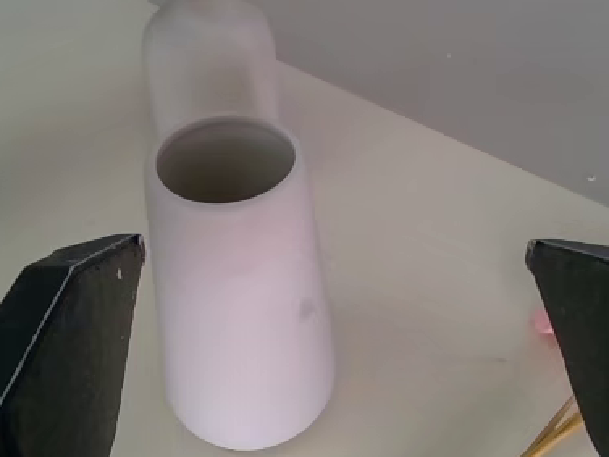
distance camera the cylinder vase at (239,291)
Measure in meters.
Roughly 0.221 m from the viewpoint.
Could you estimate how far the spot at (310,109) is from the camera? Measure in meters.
Roughly 0.471 m.
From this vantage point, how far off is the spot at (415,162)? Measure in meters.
The depth is 0.428 m.
